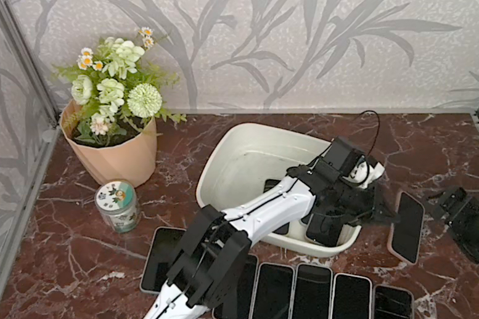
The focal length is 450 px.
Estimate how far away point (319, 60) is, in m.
1.15
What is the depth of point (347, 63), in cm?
116.4
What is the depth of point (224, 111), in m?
1.25
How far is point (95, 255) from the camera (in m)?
0.96
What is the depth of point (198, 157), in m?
1.14
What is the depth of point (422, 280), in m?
0.93
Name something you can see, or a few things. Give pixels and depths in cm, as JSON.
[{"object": "potted artificial flower plant", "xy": [110, 124], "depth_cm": 95.1}, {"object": "small patterned can", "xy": [117, 202], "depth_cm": 94.9}]
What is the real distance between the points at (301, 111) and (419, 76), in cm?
32.3
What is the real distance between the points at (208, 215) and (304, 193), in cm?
18.5
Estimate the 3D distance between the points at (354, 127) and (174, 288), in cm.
71.5
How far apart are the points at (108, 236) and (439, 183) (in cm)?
77.7
